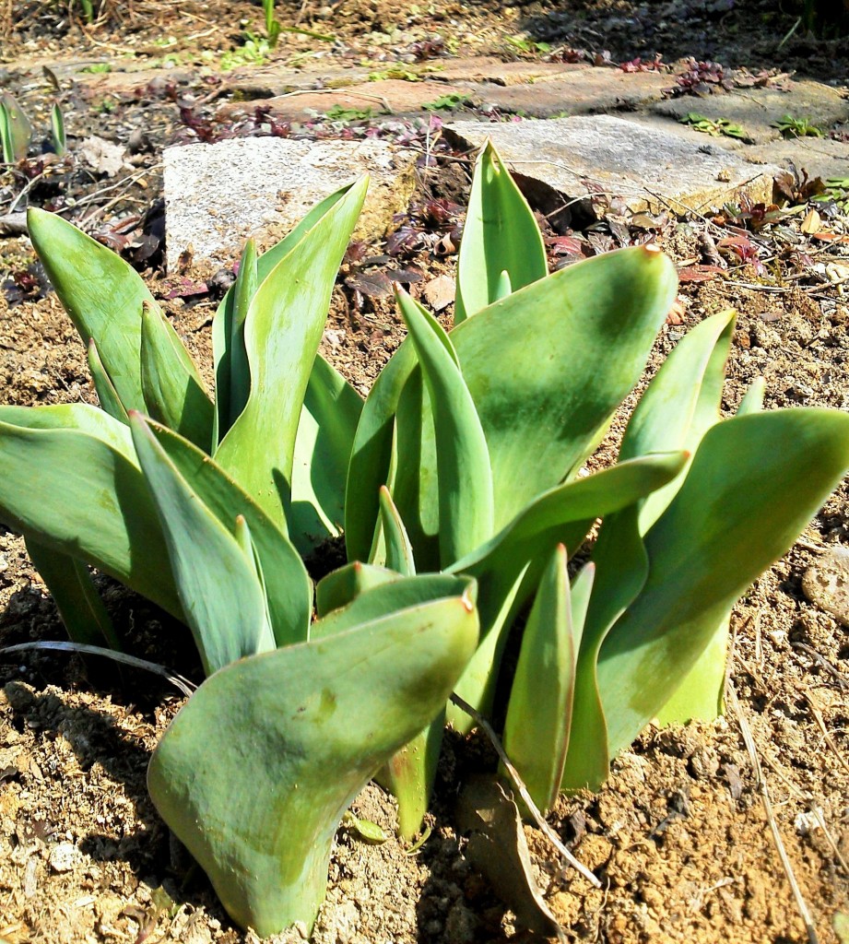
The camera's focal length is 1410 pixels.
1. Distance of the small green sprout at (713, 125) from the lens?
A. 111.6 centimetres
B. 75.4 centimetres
A.
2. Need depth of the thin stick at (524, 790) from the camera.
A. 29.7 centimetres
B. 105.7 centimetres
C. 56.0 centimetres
C.
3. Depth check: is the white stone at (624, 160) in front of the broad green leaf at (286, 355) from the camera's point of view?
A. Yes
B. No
B.
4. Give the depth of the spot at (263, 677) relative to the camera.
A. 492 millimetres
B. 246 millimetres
A.
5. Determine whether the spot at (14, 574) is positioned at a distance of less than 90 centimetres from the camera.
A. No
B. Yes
B.
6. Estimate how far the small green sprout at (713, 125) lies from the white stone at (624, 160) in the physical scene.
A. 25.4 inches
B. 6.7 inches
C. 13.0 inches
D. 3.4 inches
B.
